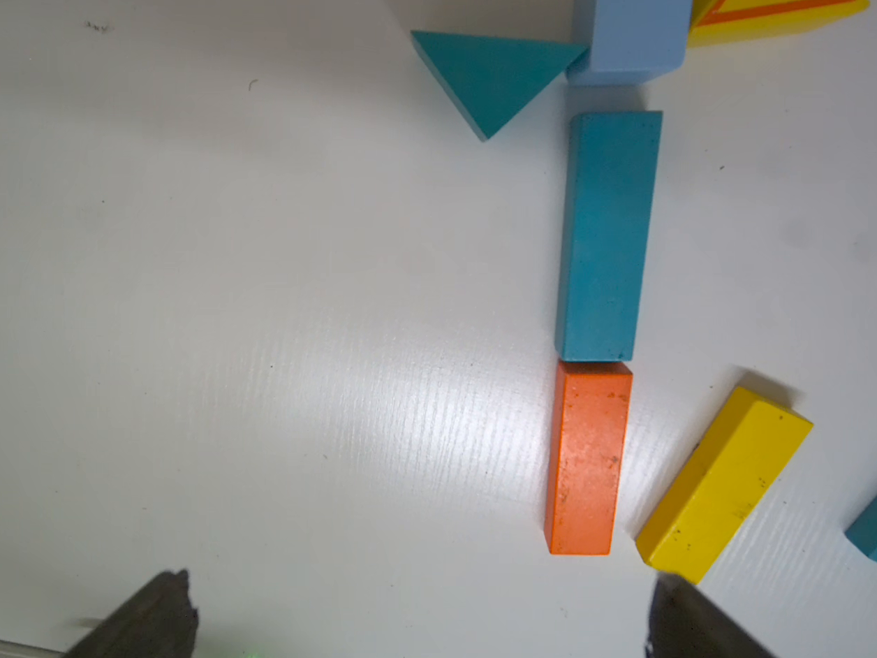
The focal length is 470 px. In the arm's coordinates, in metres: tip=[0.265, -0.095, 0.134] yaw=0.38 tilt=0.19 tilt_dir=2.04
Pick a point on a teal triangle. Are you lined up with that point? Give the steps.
Teal triangle: pixel (493, 74)
Going straight down, the gripper lands at: (425, 369)
Gap right in the image: about 0.022 m
Gap up in the image: about 0.109 m
Image right, in the arm's axes = (cos(yaw), sin(yaw)) = (cos(0.38), sin(0.38)) = (0.929, 0.371)
Image up, in the arm's axes = (-sin(yaw), cos(yaw)) = (-0.371, 0.929)
Move = gap right * image right + gap up * image up = 0.022 * (0.929, 0.371) + 0.109 * (-0.371, 0.929) = (-0.020, 0.109) m
Target = tip + move = (0.265, -0.095) + (-0.020, 0.109) = (0.245, 0.014) m
Length of the move = sqrt((-0.020)^2 + 0.109^2) = 0.111 m
Lined up (within 0.02 m)? 0.111 >= 0.02, so no
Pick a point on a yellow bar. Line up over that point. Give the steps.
Yellow bar: pixel (753, 437)
Going straight down, the gripper lands at: (425, 369)
Gap right in the image: about 0.143 m
Gap up in the image: about -0.023 m
Image right, in the arm's axes = (cos(yaw), sin(yaw)) = (cos(0.38), sin(0.38)) = (0.929, 0.371)
Image up, in the arm's axes = (-sin(yaw), cos(yaw)) = (-0.371, 0.929)
Move = gap right * image right + gap up * image up = 0.143 * (0.929, 0.371) + (-0.023) * (-0.371, 0.929) = (0.141, 0.032) m
Target = tip + move = (0.265, -0.095) + (0.141, 0.032) = (0.406, -0.063) m
Length of the move = sqrt(0.141^2 + 0.032^2) = 0.145 m
Lined up already (within 0.02 m)? 0.145 >= 0.02, so no
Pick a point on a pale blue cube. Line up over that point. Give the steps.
Pale blue cube: pixel (632, 1)
Going straight down, the gripper lands at: (425, 369)
Gap right in the image: about 0.064 m
Gap up in the image: about 0.127 m
Image right, in the arm's axes = (cos(yaw), sin(yaw)) = (cos(0.38), sin(0.38)) = (0.929, 0.371)
Image up, in the arm's axes = (-sin(yaw), cos(yaw)) = (-0.371, 0.929)
Move = gap right * image right + gap up * image up = 0.064 * (0.929, 0.371) + 0.127 * (-0.371, 0.929) = (0.012, 0.142) m
Target = tip + move = (0.265, -0.095) + (0.012, 0.142) = (0.277, 0.047) m
Length of the move = sqrt(0.012^2 + 0.142^2) = 0.143 m
Lined up already (within 0.02 m)? 0.143 >= 0.02, so no
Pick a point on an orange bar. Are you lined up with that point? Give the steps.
Orange bar: pixel (591, 411)
Going straight down, the gripper lands at: (425, 369)
Gap right in the image: about 0.072 m
Gap up in the image: about -0.011 m
Image right, in the arm's axes = (cos(yaw), sin(yaw)) = (cos(0.38), sin(0.38)) = (0.929, 0.371)
Image up, in the arm's axes = (-sin(yaw), cos(yaw)) = (-0.371, 0.929)
Move = gap right * image right + gap up * image up = 0.072 * (0.929, 0.371) + (-0.011) * (-0.371, 0.929) = (0.071, 0.016) m
Target = tip + move = (0.265, -0.095) + (0.071, 0.016) = (0.336, -0.079) m
Length of the move = sqrt(0.071^2 + 0.016^2) = 0.073 m
Lined up (within 0.02 m)? 0.073 >= 0.02, so no
